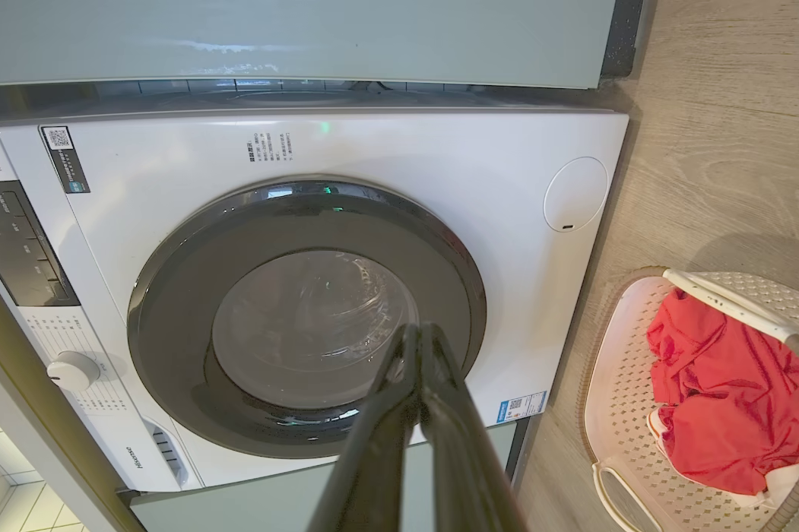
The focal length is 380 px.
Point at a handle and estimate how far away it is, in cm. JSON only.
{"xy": [709, 291], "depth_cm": 32.9}
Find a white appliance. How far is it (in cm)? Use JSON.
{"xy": [216, 236], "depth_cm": 42.0}
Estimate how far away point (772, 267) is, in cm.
39.3
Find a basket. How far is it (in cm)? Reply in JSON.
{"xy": [730, 527], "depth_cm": 38.6}
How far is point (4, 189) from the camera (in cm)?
38.5
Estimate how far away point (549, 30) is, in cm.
45.4
